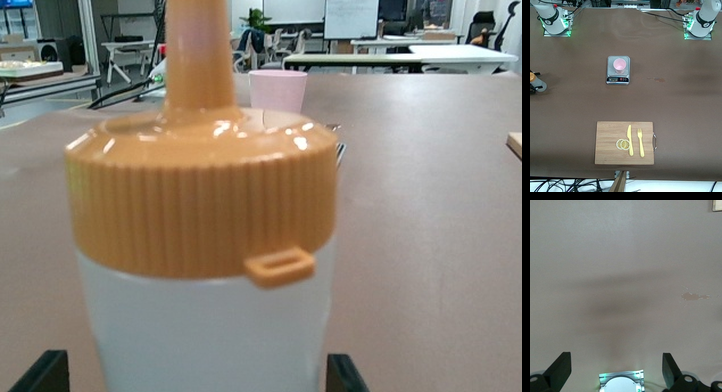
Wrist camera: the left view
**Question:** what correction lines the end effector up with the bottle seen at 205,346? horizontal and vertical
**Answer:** Right 5 millimetres, then up 34 millimetres

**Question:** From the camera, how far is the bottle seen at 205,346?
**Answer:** Approximately 100 millimetres

